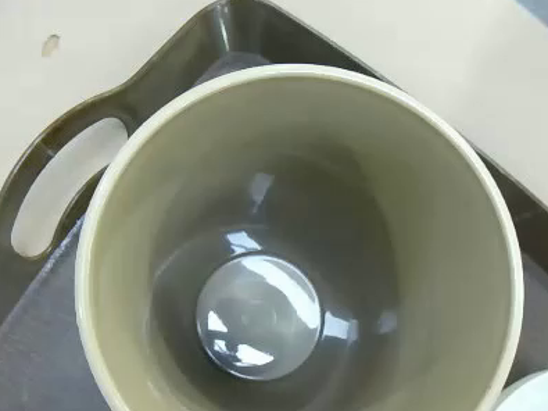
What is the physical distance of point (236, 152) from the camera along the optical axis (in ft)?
0.401

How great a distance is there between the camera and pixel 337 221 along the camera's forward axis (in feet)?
0.494

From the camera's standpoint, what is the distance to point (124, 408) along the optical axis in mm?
75

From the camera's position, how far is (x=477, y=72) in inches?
11.86

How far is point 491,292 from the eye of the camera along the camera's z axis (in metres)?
0.095

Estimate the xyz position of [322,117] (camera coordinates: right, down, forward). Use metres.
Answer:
(0.011, -0.020, 0.112)

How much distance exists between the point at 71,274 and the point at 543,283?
0.867ft

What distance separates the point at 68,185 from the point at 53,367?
0.314ft

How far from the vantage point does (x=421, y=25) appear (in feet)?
1.003

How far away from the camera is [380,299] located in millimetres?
148

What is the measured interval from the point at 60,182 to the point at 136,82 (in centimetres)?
6.7

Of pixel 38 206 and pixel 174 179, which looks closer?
pixel 174 179

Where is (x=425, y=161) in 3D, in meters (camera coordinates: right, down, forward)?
(0.033, -0.010, 0.107)

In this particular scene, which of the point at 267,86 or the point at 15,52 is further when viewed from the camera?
the point at 15,52

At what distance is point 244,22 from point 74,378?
0.683 ft

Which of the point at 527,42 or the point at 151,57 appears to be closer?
the point at 151,57

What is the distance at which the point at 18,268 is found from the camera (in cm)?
23.2

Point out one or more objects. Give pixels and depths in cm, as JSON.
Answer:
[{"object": "tumbler", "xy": [397, 204], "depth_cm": 12.5}]
